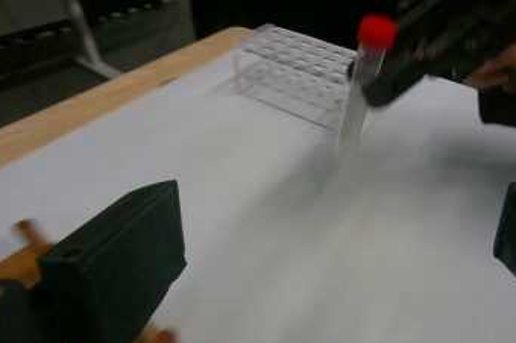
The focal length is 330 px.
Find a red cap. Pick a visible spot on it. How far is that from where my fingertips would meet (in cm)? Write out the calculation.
Where the fingertips would meet: at (338, 201), depth ≈ 11.2 cm
Red cap: at (378, 26), depth ≈ 19.1 cm
Ahead = object depth - fingertip depth = 19.1 - 11.2 = 7.9 cm
Right of the fingertips ≈ 3.1 cm
Down from the fingertips ≈ -9.8 cm
Distance = √(ahead² + right² + down²) = √(7.9² + 3.1² + (-9.8)²) = 13.0 cm
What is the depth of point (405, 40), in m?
0.24
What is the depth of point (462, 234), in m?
0.31
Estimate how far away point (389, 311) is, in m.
0.25
